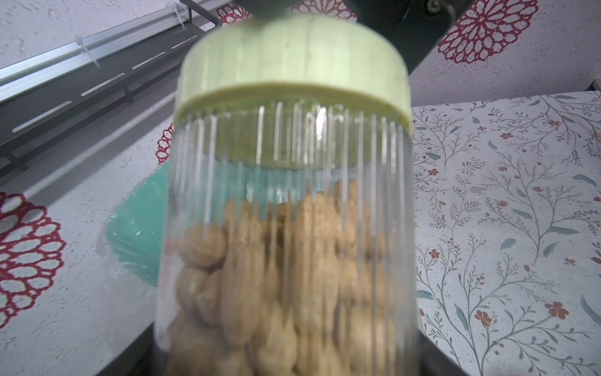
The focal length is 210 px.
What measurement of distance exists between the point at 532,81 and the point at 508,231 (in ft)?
1.390

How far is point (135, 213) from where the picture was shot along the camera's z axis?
23.5 centimetres

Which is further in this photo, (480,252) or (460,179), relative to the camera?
(460,179)

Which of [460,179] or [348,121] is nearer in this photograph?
[348,121]

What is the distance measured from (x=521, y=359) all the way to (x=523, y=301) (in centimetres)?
6.5

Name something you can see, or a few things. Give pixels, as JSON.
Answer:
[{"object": "peanuts", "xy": [276, 276]}]

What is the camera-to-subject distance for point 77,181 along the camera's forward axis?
0.358 metres

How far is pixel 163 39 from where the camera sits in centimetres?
42.8

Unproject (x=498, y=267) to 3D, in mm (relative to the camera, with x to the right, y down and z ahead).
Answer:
(302, 107, 297)

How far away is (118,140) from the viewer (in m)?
0.401

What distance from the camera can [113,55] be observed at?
1.221 feet

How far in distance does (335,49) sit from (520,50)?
0.723 metres

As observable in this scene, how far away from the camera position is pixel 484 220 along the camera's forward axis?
0.345 meters

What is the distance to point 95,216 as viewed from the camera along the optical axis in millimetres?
379

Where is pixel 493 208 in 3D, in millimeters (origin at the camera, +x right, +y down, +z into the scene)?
(350, 35, 353)

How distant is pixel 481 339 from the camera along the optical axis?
0.254 m

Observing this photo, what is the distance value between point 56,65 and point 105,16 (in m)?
0.130

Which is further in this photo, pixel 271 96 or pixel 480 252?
pixel 480 252
